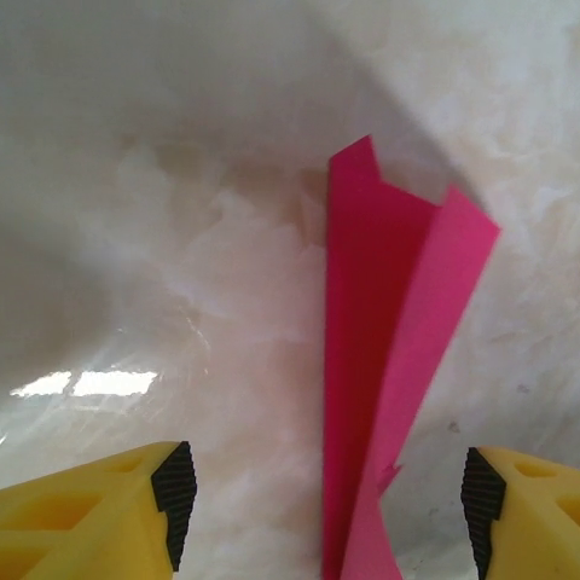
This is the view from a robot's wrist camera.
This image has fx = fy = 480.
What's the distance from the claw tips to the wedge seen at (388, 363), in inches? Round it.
3in

